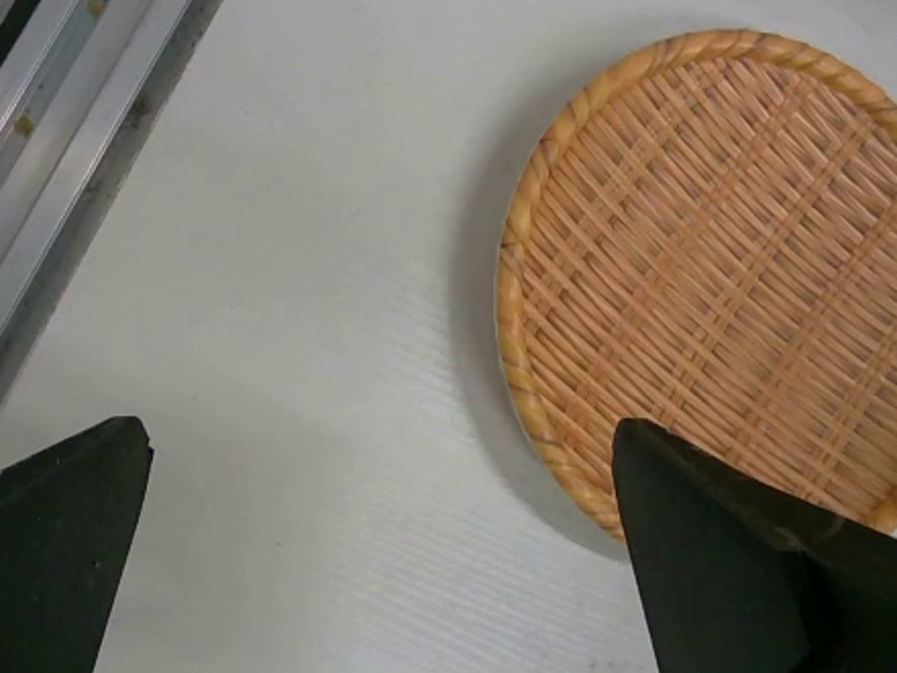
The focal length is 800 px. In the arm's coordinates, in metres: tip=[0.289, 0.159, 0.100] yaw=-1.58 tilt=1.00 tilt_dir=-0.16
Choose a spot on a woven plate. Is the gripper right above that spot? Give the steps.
Woven plate: at (734, 257)
Spot straight below the gripper: (332, 432)
Error right in the image ~ 0.130 m
Error up in the image ~ 0.055 m
Image right, in the arm's axes = (cos(yaw), sin(yaw)) = (cos(-1.58), sin(-1.58)) = (-0.009, -1.000)
Image up, in the arm's axes = (-sin(yaw), cos(yaw)) = (1.000, -0.009)
Move = error right * image right + error up * image up = 0.130 * (-0.009, -1.000) + 0.055 * (1.000, -0.009) = (0.054, -0.130) m
Target = tip + move = (0.289, 0.159) + (0.054, -0.130) = (0.343, 0.029) m
Length of the move = sqrt(0.054**2 + (-0.130)**2) = 0.141 m
Lined up (within 0.02 m)? 0.141 >= 0.02, so no
